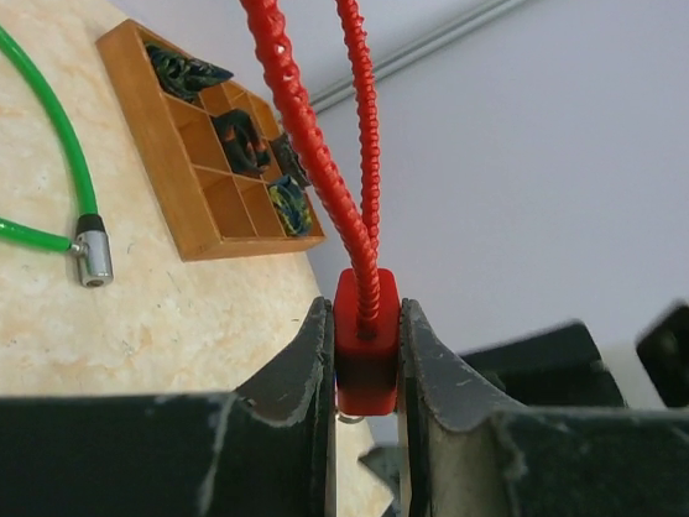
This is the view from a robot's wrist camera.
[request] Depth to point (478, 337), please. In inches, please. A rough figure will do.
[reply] 31 inches.
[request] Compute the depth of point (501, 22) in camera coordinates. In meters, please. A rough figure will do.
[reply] 0.83 meters.
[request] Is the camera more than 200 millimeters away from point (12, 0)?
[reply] Yep.
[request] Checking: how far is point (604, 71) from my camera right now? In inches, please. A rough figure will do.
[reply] 30 inches.
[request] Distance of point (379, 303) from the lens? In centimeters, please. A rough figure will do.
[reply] 13 centimeters.
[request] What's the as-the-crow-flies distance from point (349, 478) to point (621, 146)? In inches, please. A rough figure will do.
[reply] 25 inches.
